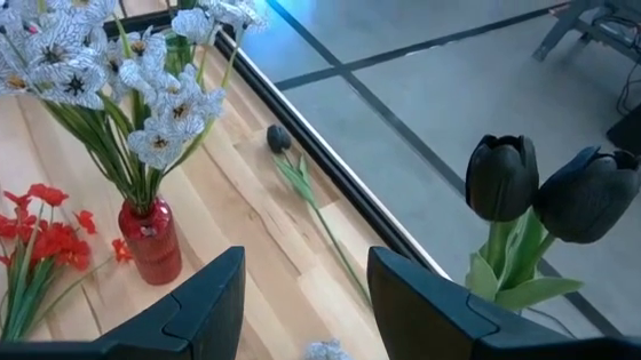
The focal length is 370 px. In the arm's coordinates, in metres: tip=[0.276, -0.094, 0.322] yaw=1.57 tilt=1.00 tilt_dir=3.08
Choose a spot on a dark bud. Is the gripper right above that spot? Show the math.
Dark bud: at (586, 194)
Spot straight below the gripper: below the image
Error right in the image ≈ 0.136 m
Error up in the image ≈ 0.055 m
Image right, in the arm's axes = (cos(yaw), sin(yaw)) = (cos(1.57), sin(1.57)) = (0.001, 1.000)
Image up, in the arm's axes = (-sin(yaw), cos(yaw)) = (-1.000, 0.001)
Move = error right · image right + error up · image up = 0.136 · (0.001, 1.000) + 0.055 · (-1.000, 0.001) = (-0.055, 0.136) m
Target = tip + move = (0.276, -0.094) + (-0.055, 0.136) = (0.221, 0.042) m
Length of the move = √((-0.055)² + 0.136²) = 0.147 m
Lined up (within 0.02 m)? 0.147 ≥ 0.02, so no
